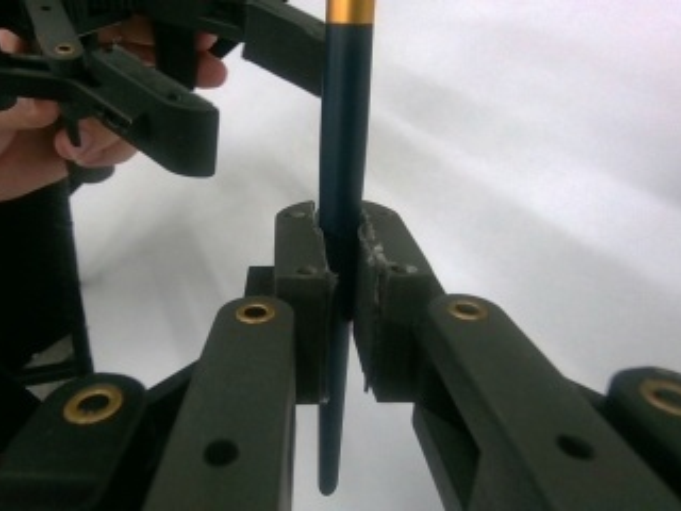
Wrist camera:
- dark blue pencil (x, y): column 343, row 128
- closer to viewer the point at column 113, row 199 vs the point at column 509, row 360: point at column 509, row 360
